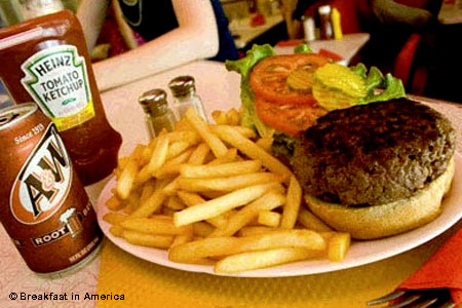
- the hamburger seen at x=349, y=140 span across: 112 mm
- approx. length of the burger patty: 118 mm
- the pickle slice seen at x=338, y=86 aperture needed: 47 mm
